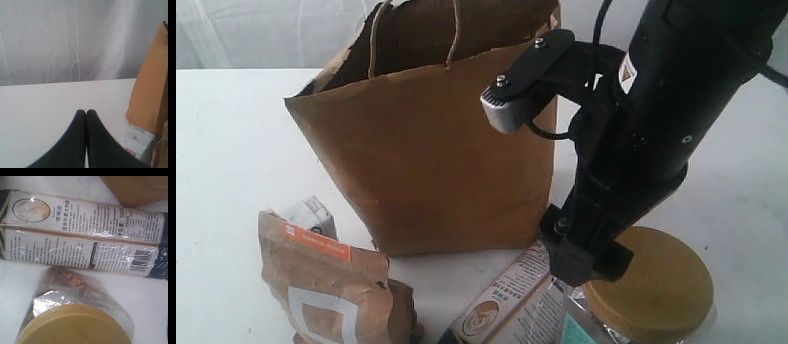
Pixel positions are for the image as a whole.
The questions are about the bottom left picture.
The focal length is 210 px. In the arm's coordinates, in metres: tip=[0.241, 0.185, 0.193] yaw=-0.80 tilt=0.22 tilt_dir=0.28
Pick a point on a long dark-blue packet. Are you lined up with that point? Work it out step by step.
Long dark-blue packet: at (69, 234)
Where the gripper would land: (73, 309)
Error right in the image ≈ 0.007 m
Error up in the image ≈ 0.053 m
Image right, in the arm's axes = (cos(yaw), sin(yaw)) = (cos(-0.80), sin(-0.80)) = (0.697, -0.717)
Image up, in the arm's axes = (-sin(yaw), cos(yaw)) = (0.717, 0.697)
Move = error right × image right + error up × image up = 0.007 × (0.697, -0.717) + 0.053 × (0.717, 0.697) = (0.043, 0.032) m
Goal = tip + move = (0.241, 0.185) + (0.043, 0.032) = (0.284, 0.217) m
Distance to move = √(0.043² + 0.032²) = 0.054 m
Lined up (within 0.02 m)? 0.054 ≥ 0.02, so no
